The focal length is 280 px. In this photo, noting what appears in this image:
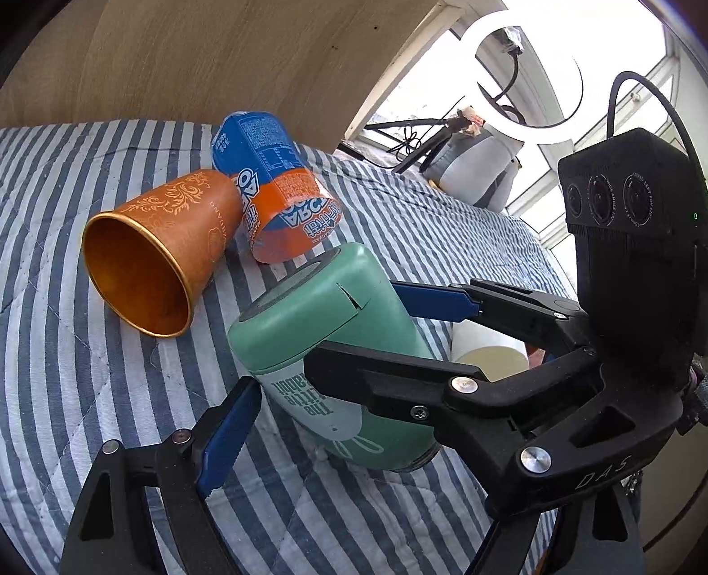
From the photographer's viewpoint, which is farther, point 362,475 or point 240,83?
point 240,83

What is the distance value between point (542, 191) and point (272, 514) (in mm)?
1298

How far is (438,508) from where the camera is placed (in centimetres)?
15.1

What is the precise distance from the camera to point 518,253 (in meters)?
0.676

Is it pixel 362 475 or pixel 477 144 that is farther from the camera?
pixel 477 144

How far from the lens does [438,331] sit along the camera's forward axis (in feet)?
0.872

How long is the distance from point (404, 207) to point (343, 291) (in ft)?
1.062

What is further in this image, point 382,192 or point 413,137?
point 413,137

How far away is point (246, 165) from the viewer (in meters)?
0.169

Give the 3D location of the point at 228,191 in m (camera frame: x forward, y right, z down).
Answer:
(0.146, -0.074, -0.058)

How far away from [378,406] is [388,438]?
4.4cm

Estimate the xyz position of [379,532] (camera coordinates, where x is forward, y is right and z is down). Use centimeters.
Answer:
(12.2, 1.6, 15.3)

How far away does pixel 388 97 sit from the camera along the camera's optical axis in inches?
18.01

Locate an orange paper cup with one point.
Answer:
(159, 257)

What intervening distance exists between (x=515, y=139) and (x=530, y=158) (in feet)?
1.394

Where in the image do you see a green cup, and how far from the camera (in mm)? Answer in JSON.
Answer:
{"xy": [322, 314], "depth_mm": 95}

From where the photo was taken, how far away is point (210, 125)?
0.244 m

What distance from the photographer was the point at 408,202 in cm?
41.1

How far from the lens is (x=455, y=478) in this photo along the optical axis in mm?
176
